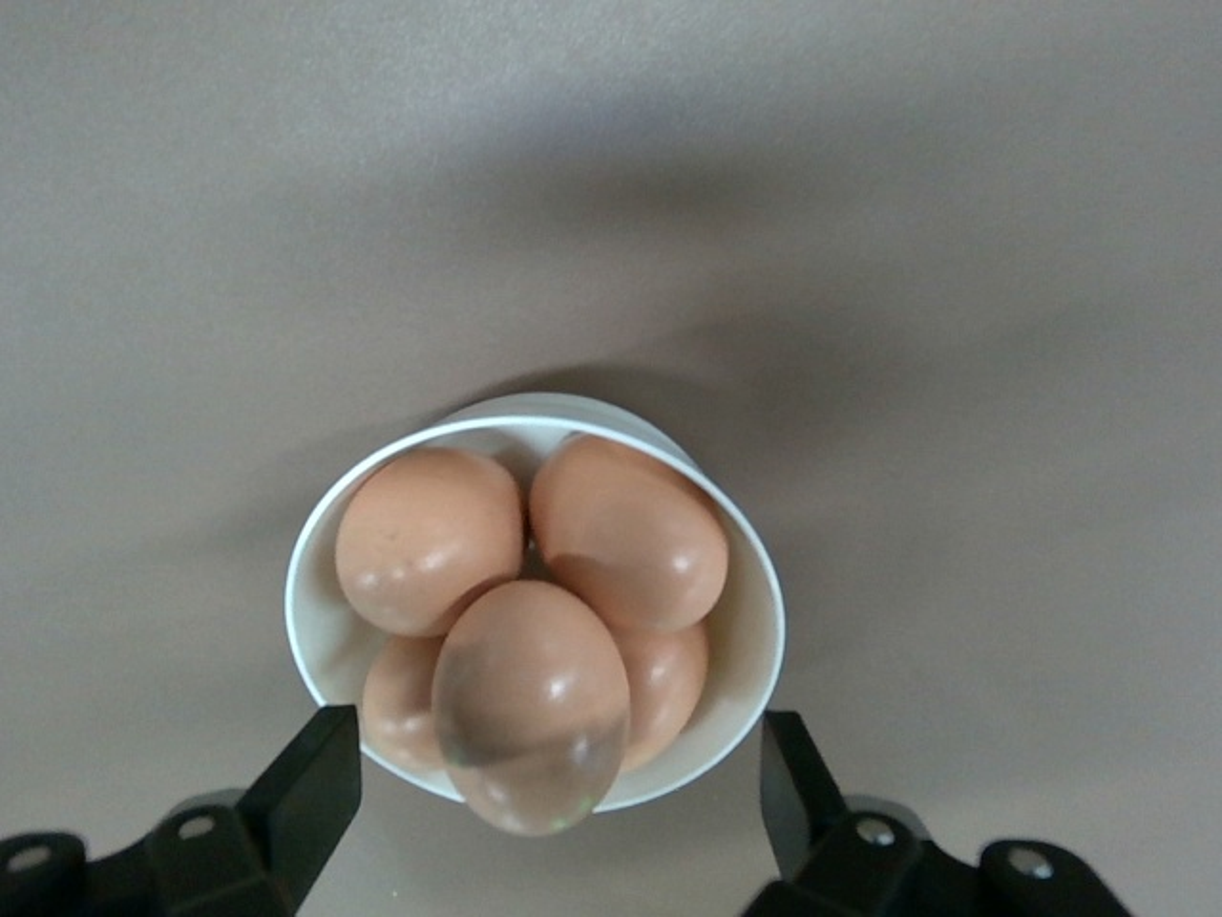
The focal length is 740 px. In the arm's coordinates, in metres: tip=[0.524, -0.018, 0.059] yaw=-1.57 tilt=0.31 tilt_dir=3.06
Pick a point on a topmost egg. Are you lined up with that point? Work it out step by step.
Topmost egg: at (533, 705)
Going straight down, the gripper lands at: (567, 730)
Offset right in the picture ≈ -0.006 m
Offset up in the picture ≈ 0.014 m
Picture right, in the arm's axes = (cos(yaw), sin(yaw)) = (cos(-1.57), sin(-1.57)) = (0.001, -1.000)
Picture up, in the arm's axes = (-sin(yaw), cos(yaw)) = (1.000, 0.001)
Move = offset right × picture right + offset up × picture up = -0.006 × (0.001, -1.000) + 0.014 × (1.000, 0.001) = (0.014, 0.006) m
New position = tip + move = (0.524, -0.018) + (0.014, 0.006) = (0.538, -0.012) m
Distance to move = √(0.014² + 0.006²) = 0.015 m
Lined up (within 0.02 m)? 0.015 < 0.02, so yes
